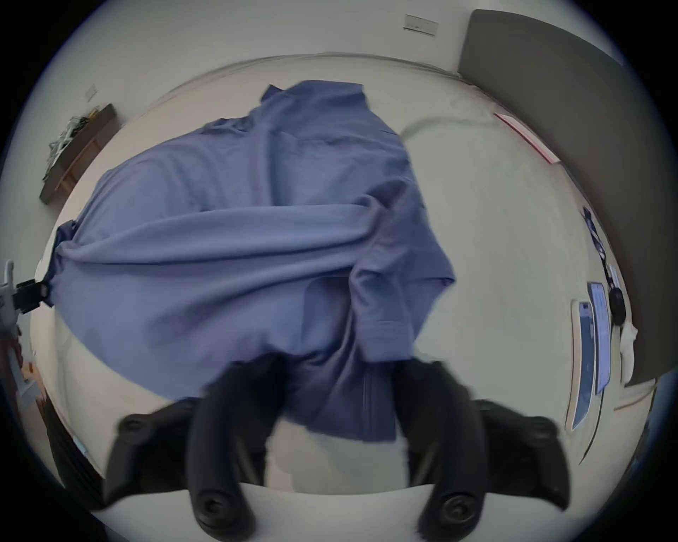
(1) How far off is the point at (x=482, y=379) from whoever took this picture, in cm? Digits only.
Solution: 10.1
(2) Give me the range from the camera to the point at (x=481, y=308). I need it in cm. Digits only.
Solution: 12.1
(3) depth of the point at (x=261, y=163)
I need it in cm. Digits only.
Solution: 16.8
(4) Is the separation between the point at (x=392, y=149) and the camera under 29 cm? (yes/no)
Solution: Yes
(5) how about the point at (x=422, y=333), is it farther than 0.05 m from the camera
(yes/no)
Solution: Yes
